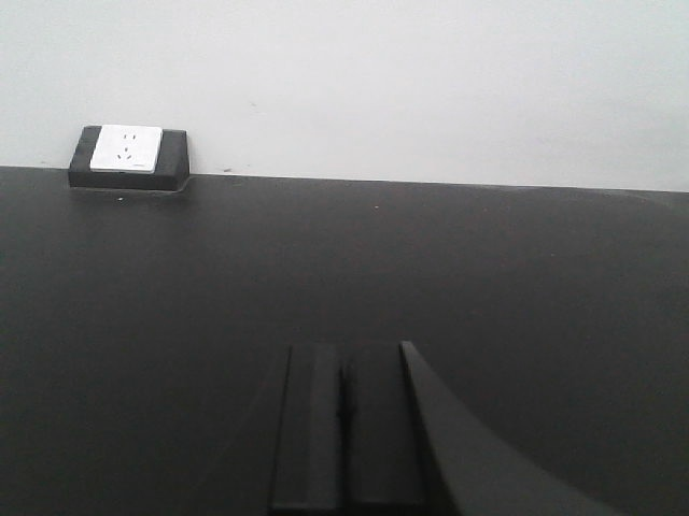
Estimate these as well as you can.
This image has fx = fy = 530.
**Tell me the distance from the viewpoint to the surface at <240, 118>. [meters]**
Roughly 0.791 meters.

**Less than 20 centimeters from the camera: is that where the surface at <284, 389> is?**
Yes.

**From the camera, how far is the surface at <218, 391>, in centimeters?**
Roughly 36.8 centimeters.

